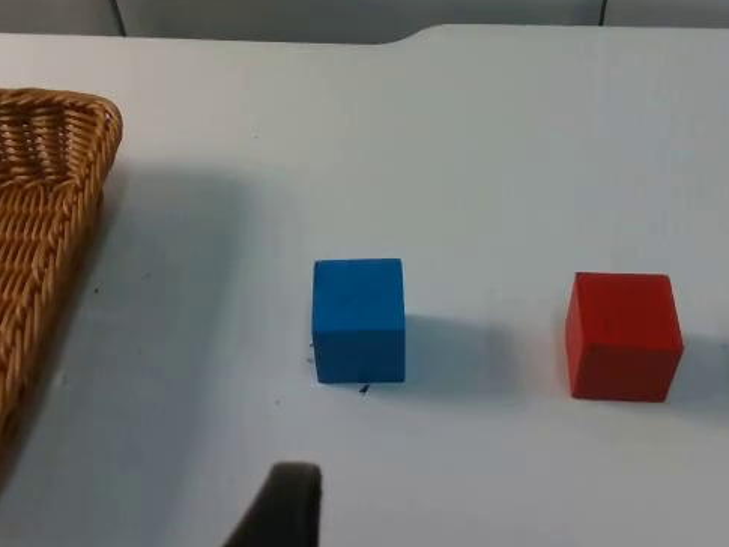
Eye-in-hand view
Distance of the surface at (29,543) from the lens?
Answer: 45.3 cm
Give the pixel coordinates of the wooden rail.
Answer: I can't answer that: there isn't a wooden rail in the photo.
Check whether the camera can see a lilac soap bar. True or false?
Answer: false
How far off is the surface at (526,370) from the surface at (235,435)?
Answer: 16.4 cm
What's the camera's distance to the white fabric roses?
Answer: I don't see any white fabric roses in this image.
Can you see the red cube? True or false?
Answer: true
